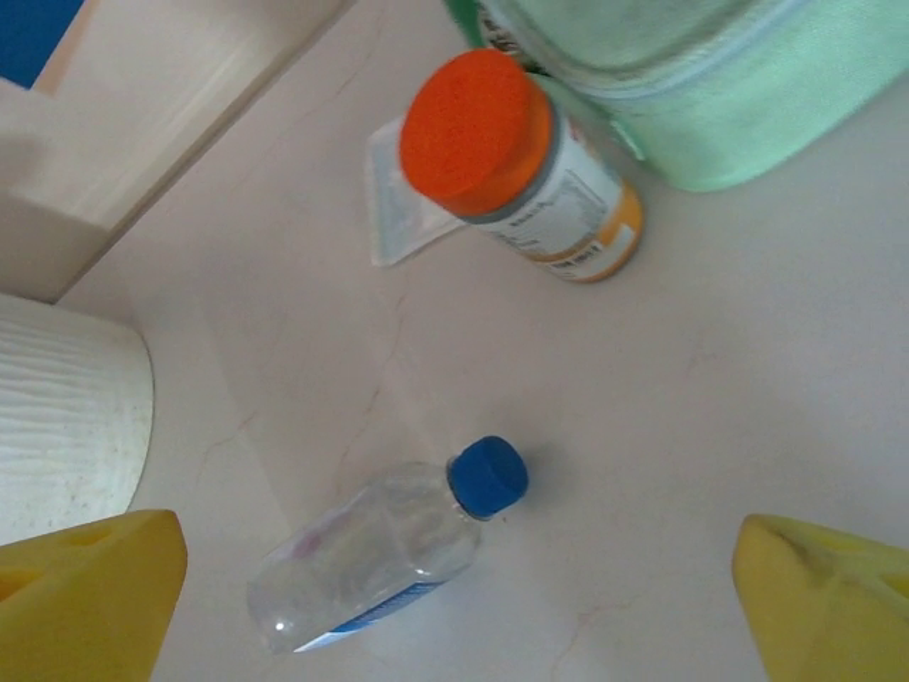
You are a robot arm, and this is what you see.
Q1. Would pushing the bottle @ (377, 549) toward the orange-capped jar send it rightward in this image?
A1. Yes

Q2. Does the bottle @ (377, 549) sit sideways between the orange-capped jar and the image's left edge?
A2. Yes

